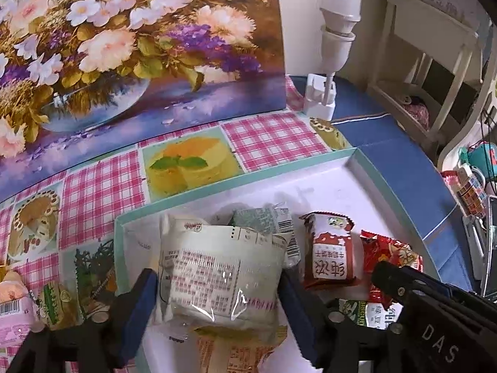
- If a scanner read this picture from top to bottom, which of the white printed snack pack at 223,271 or the flower painting at 99,61 would get scanned first?
A: the white printed snack pack B: the flower painting
- B
- If you nudge a selection box from the white printed snack pack at 223,271 to the flower painting at 99,61 on this image using arrow keys, do you press right or left?
A: left B: right
- A
- Should the camera pan left to bring the flower painting at 99,61 to the centre of the shot?
A: yes B: no
- A
- If the flower painting at 99,61 were perfectly sharp in this shot, would any blur on the white printed snack pack at 223,271 come from it being behind the focus or in front of the focus?
A: in front of the focus B: behind the focus
- A
- If the flower painting at 99,61 is ranked as less distant from the camera than the white printed snack pack at 223,271, is that ranking wrong or correct?
A: correct B: wrong
- B
- If objects in the photo were listed from top to bottom, which of the white printed snack pack at 223,271 or the flower painting at 99,61 would come later?
A: the white printed snack pack B: the flower painting
- A
